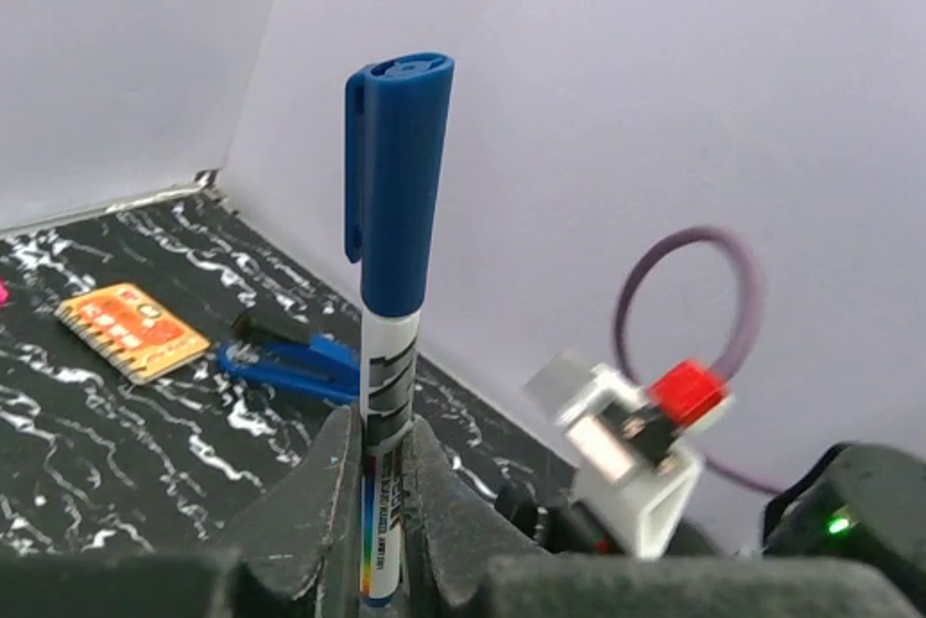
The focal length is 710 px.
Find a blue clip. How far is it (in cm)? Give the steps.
Position in the image: (282, 355)
Opposite edges: (284, 387), (299, 325)
Apparent size = √((299 - 284)² + (387 - 325)²) = 64 px
Physical size ≈ 5.8 cm
Depth = focal length × physical size / apparent size = 710 × 5.8 / 64 = 64.3 cm
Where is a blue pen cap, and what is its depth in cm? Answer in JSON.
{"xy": [400, 95], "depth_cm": 9.1}
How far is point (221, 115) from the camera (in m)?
0.829
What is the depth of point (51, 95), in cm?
62.2
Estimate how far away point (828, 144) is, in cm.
56.4
